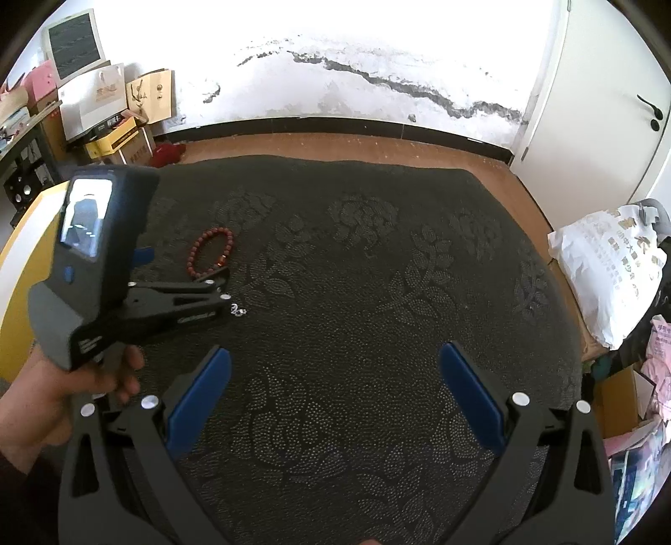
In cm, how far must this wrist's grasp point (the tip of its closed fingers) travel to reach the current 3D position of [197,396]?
7.5

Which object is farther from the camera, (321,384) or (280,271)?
(280,271)

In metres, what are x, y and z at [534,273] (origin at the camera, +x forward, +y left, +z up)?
(0.279, -0.274, 0.003)

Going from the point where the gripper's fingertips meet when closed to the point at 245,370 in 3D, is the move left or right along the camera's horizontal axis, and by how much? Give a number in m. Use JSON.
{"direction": "left", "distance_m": 0.078}

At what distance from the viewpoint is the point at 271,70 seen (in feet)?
3.422

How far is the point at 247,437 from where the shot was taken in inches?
6.56

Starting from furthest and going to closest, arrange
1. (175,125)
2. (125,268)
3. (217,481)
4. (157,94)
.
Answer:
1. (175,125)
2. (157,94)
3. (217,481)
4. (125,268)

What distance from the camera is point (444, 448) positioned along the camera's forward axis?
0.164 m

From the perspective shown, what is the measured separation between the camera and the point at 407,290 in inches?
10.03

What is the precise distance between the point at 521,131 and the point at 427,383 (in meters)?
1.797

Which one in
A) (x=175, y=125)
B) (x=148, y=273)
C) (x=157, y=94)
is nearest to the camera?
(x=148, y=273)

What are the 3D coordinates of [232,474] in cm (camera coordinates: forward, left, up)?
(14.5, 8.3, -15.8)

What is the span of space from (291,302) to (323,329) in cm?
4.1

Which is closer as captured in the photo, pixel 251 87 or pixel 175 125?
pixel 251 87

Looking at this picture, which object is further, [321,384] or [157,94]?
[157,94]

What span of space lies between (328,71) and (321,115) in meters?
0.283

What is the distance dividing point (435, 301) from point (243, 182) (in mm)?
311

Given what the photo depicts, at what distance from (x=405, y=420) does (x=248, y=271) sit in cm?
20.8

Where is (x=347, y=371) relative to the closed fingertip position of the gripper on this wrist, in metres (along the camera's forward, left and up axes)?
(0.076, -0.008, -0.045)

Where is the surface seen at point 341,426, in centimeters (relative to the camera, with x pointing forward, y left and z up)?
(17.8, -0.4, -12.0)

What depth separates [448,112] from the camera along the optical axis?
3.946 ft

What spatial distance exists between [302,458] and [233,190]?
1.117 ft

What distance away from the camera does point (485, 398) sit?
0.069 m

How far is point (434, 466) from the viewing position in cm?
15.5

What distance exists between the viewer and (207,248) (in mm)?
275

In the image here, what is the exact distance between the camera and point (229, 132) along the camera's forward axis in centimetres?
134.1

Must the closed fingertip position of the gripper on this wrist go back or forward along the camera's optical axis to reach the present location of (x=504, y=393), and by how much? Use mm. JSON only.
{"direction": "back", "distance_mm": 61}
